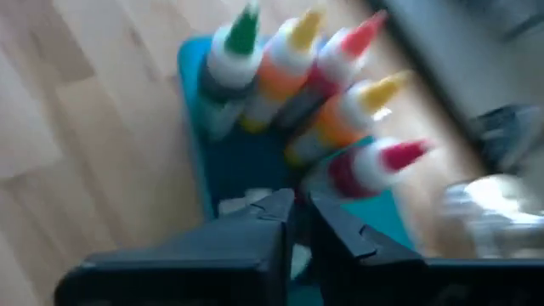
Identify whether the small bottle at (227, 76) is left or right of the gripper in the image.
left
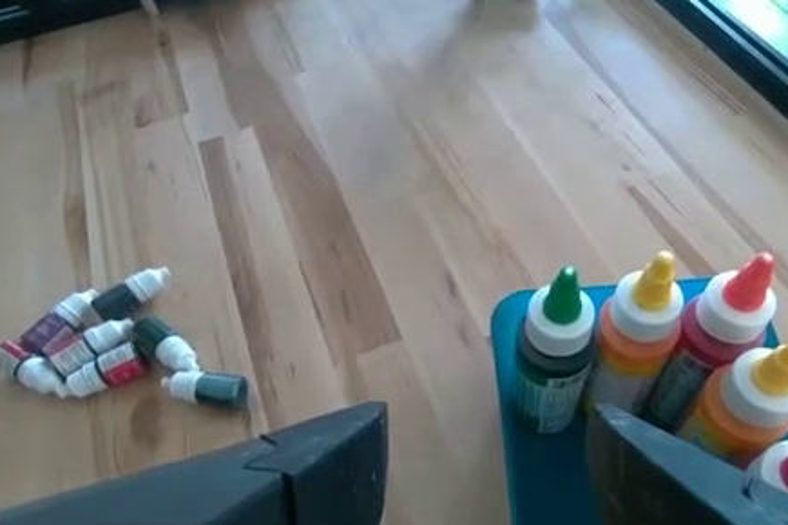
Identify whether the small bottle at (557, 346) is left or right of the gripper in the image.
right
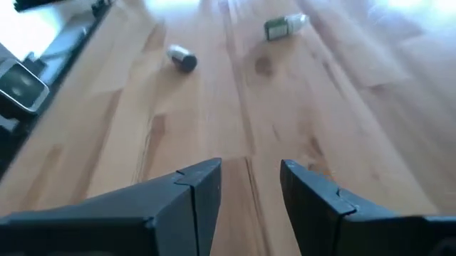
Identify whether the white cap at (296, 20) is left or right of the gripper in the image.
right
